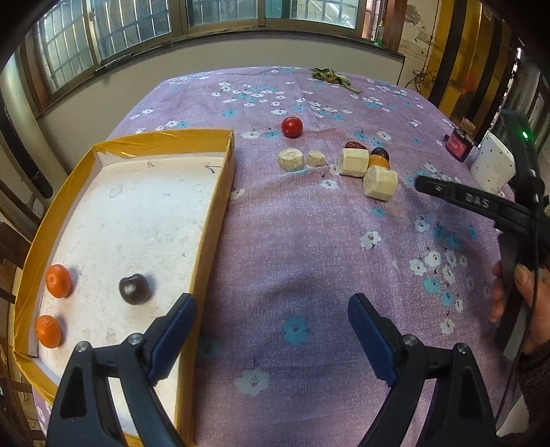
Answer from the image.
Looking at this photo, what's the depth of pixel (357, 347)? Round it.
About 6 inches

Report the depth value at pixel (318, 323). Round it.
About 6 inches

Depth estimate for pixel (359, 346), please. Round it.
About 6 inches

